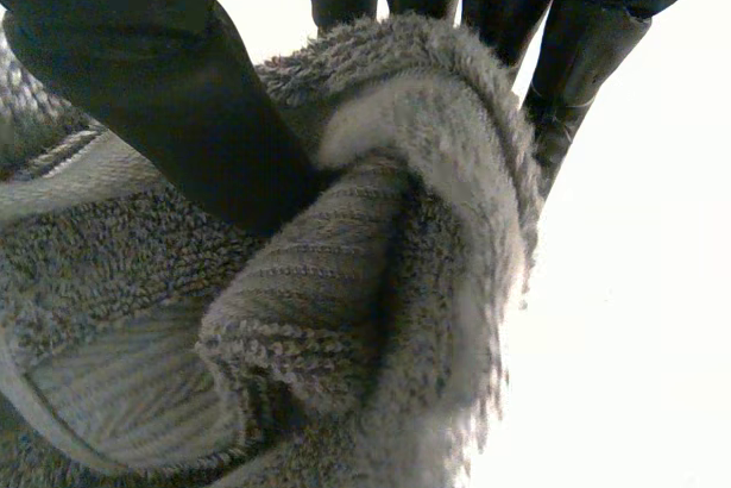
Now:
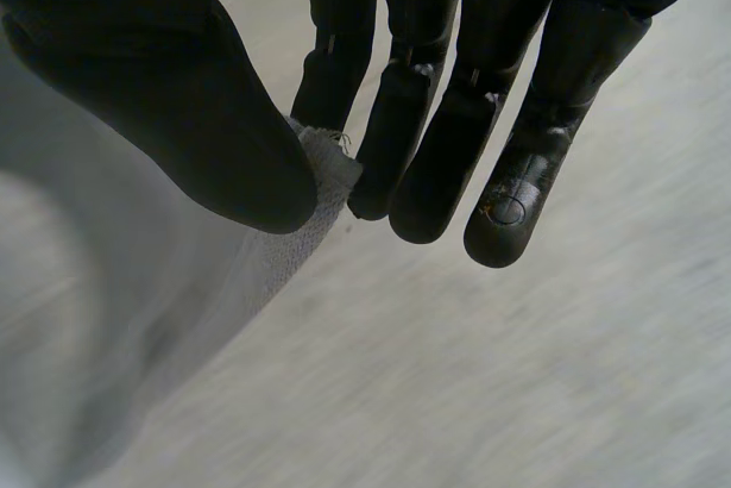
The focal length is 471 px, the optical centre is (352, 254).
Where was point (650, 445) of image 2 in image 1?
out of view
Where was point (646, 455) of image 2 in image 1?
out of view
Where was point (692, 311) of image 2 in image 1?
out of view
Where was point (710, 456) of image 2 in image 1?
out of view
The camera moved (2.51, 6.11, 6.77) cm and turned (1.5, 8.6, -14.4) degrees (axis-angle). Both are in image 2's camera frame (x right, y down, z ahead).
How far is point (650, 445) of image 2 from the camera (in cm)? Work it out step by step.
Same point in image 1: out of view, so can't triangulate
Estimated depth ≈ 57.5 cm
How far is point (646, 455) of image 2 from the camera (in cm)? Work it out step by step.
Same point in image 1: out of view, so can't triangulate
Estimated depth ≈ 57.2 cm
